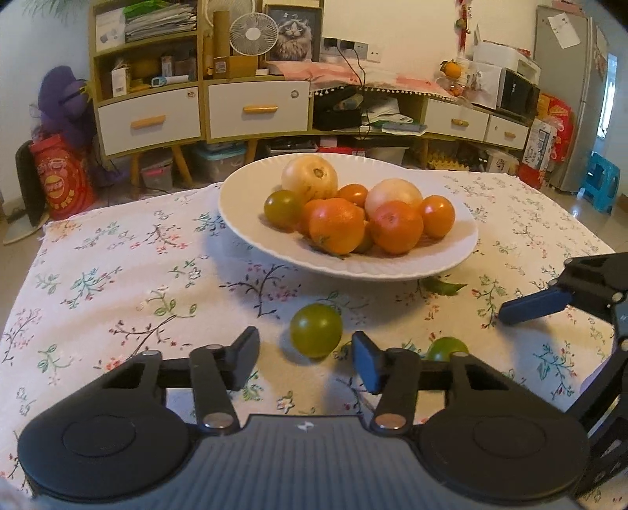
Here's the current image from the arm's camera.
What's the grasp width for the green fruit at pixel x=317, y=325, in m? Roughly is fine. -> 0.03 m
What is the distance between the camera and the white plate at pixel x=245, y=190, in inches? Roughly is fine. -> 9 in
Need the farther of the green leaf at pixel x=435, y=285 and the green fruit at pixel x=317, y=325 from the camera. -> the green leaf
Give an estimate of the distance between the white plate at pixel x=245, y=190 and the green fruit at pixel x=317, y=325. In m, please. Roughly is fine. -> 0.14 m
